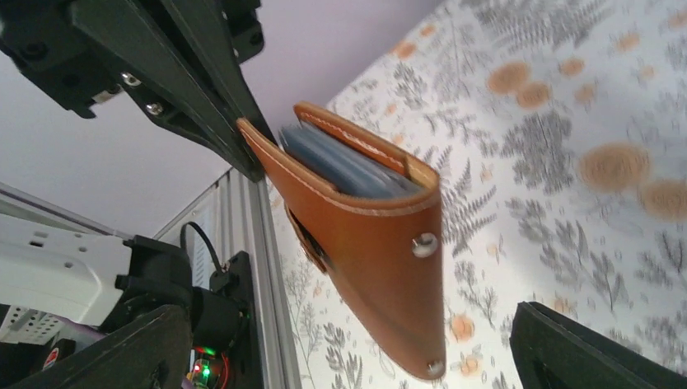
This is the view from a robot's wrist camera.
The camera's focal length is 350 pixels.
**Report the depth value at the point at [466, 143]. Measure in cm. Answer in a sentence.**
The distance from the camera to the point at [466, 143] is 35.0 cm.

**Report the point-to-point distance between the point at [59, 218] and the point at [26, 57]. Measure in cm. Answer in a sentence.**
The point at [59, 218] and the point at [26, 57] sit about 61.3 cm from each other.

**Camera distance of the point at [26, 57], in cm? Answer in a sentence.**
The distance between the camera and the point at [26, 57] comes out to 12.3 cm.

**Report the point-to-point distance between the point at [466, 143] and the point at [385, 256]. Measure in cm. Answer in a sentence.**
The vector from the point at [466, 143] to the point at [385, 256] has a length of 29.0 cm.

